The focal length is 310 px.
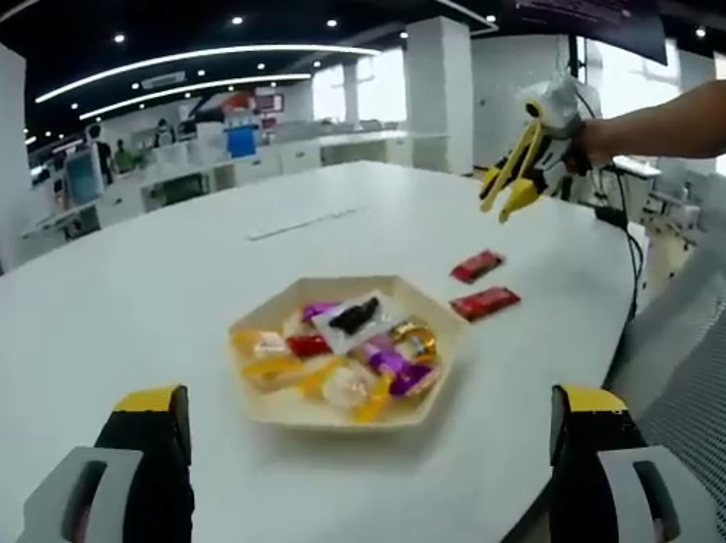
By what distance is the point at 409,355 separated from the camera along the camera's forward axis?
265 millimetres

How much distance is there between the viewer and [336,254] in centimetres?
49.0

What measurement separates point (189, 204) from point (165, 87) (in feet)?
20.163

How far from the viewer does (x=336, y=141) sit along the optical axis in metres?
2.948

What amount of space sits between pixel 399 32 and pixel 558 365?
224.24 inches

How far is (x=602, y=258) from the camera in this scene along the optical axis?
1.354 feet

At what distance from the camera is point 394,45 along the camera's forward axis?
4.440 metres

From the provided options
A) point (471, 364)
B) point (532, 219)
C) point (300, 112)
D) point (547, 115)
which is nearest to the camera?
point (471, 364)

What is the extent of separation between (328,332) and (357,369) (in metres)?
0.059

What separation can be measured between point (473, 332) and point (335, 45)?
6140 millimetres

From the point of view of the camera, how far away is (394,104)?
4.888 m

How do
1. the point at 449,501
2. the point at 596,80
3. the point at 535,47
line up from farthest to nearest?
1. the point at 535,47
2. the point at 596,80
3. the point at 449,501

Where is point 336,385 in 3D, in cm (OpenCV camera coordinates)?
(-2.0, 8.8, 22.4)

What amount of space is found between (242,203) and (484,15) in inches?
183.45

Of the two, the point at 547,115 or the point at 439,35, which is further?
the point at 439,35

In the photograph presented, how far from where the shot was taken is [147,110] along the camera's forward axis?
4.688 meters

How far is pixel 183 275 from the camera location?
0.448 m

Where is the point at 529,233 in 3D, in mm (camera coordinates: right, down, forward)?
(317, -69, 520)

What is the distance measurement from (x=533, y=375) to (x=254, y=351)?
0.820ft

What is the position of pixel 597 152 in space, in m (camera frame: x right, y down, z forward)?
(0.310, -0.153, 0.293)

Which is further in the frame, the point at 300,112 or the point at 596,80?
the point at 300,112

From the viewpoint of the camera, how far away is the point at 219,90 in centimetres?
533.1

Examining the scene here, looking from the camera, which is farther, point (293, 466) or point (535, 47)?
point (535, 47)
